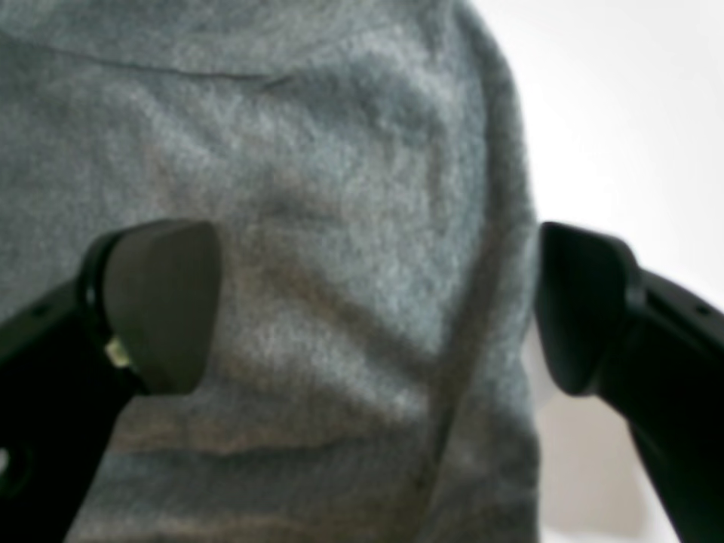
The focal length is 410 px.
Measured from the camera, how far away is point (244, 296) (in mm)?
98

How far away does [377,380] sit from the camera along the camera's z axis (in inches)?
3.64

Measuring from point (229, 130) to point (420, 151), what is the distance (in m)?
0.048

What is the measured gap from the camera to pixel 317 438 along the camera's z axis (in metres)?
0.095

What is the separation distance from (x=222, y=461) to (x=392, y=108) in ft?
0.304

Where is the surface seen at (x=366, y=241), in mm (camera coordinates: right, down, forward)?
(1, -7, 95)

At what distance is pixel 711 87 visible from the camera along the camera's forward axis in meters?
0.116

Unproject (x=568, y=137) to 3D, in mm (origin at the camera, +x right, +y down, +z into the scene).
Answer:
(63, -41, 123)

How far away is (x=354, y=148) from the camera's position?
0.323ft

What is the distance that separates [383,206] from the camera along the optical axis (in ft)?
0.315

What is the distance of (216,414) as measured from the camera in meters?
0.096

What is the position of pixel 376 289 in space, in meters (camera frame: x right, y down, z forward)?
(0.003, 0.004, 0.092)

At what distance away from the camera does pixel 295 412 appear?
9.4 cm

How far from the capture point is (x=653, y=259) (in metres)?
0.115

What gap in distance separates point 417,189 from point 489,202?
0.017 meters

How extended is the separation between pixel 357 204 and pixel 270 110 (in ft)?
0.107

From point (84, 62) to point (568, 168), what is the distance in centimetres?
14.0

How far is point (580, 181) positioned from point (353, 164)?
0.071m
